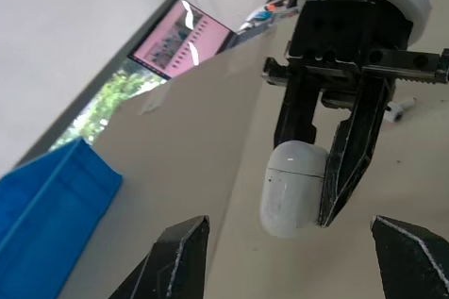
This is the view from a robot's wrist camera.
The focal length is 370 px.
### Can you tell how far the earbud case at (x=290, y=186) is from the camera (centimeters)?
It's 18.7 cm away.

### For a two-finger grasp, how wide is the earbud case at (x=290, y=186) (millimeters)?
My estimate is 30 mm.

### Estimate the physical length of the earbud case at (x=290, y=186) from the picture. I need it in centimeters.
5.0 cm end to end.

